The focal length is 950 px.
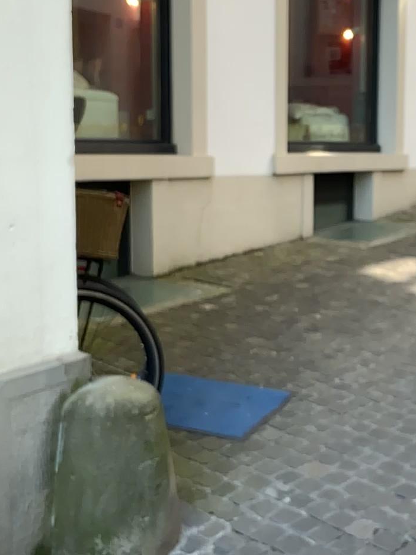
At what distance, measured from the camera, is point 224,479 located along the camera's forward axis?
346 cm

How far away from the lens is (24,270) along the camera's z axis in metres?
2.79

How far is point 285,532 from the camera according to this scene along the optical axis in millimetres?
3073

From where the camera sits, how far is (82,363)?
3031 mm

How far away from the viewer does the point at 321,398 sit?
416 cm

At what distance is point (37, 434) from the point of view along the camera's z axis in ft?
9.33

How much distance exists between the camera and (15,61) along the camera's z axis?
8.86 feet

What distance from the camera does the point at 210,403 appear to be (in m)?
4.08

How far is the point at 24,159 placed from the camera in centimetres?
276
